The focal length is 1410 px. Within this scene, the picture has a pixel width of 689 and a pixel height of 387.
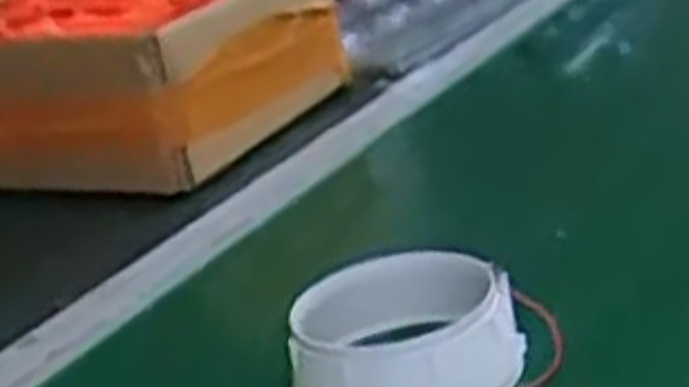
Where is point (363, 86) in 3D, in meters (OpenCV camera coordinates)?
(0.017, -0.096, 1.264)

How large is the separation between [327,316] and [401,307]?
43 millimetres

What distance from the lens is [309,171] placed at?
119.7cm

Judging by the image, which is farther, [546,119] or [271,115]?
[546,119]

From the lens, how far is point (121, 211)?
109.7cm

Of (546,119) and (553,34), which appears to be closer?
(546,119)

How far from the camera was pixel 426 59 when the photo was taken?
1.30 meters

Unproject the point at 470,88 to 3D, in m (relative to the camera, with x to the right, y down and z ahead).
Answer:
(0.117, -0.098, 1.311)

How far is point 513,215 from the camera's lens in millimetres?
1387

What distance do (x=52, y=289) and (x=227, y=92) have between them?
0.650 ft

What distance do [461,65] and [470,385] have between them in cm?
61.7

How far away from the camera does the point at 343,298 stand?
2.655ft

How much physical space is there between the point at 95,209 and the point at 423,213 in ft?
1.23

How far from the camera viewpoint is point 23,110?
1.12m

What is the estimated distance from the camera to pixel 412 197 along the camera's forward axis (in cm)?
137.6

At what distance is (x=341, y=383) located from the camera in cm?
72.3

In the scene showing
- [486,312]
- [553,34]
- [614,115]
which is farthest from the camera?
[553,34]

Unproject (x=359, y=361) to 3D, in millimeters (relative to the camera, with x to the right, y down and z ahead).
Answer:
(8, 85, 717)

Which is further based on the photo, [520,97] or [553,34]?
[553,34]

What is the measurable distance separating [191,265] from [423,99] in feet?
1.19

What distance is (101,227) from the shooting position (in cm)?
110.3

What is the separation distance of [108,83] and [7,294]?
0.18m

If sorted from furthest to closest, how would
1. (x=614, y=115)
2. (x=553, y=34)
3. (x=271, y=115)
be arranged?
(x=553, y=34) > (x=614, y=115) > (x=271, y=115)
